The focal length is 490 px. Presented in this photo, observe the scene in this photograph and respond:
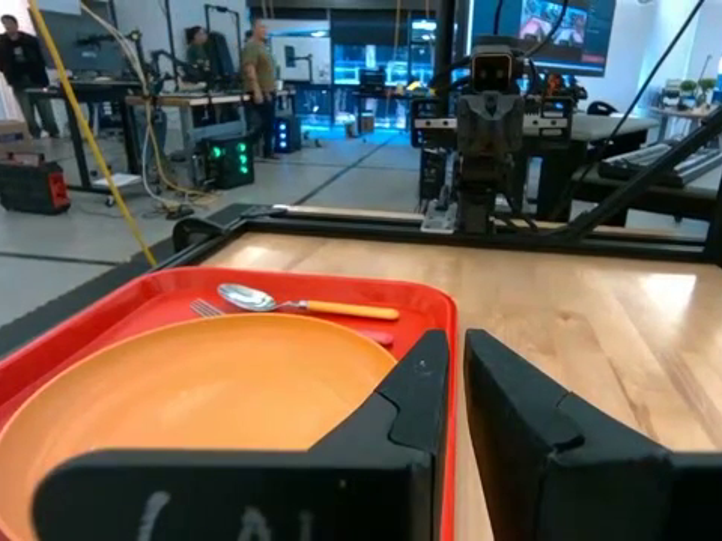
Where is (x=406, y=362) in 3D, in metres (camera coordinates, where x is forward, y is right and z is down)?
(0.087, 0.008, 0.017)

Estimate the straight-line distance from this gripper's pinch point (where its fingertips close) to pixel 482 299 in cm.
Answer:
47.3

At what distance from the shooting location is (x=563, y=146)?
0.546 metres

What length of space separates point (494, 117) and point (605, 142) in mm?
550

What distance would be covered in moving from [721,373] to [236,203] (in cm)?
406.7

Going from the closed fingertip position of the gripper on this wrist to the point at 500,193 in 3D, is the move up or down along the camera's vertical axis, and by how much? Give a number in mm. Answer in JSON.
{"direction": "up", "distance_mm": 137}

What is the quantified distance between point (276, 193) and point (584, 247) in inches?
153.47

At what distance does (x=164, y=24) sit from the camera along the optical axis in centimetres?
499.4

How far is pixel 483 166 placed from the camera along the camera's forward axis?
69.4 cm

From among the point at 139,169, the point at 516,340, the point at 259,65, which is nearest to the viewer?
the point at 516,340

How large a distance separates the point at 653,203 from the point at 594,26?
4.462 meters

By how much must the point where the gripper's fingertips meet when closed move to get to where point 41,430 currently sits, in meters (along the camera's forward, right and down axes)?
(0.208, -0.216, 0.078)

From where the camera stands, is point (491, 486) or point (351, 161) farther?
point (351, 161)

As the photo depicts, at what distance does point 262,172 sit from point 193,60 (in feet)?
3.935

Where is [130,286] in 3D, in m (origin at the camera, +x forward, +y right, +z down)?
(0.537, -0.241, 0.017)

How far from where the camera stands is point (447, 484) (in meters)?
0.278

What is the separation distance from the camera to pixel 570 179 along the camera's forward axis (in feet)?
3.155

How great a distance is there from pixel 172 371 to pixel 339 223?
0.463 metres

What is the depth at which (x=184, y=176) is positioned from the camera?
4750 mm

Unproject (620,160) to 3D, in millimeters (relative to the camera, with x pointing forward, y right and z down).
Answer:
(906, 509, -217)

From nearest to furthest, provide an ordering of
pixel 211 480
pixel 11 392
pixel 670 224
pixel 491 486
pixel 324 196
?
pixel 211 480 → pixel 491 486 → pixel 11 392 → pixel 670 224 → pixel 324 196

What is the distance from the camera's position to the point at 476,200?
72.8 cm

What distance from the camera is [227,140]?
4707mm

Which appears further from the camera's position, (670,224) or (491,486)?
(670,224)

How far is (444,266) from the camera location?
66.7 centimetres

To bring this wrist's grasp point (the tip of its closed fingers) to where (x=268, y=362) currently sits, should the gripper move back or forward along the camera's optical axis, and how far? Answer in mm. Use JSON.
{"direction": "forward", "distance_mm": 305}

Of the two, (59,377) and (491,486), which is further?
(59,377)
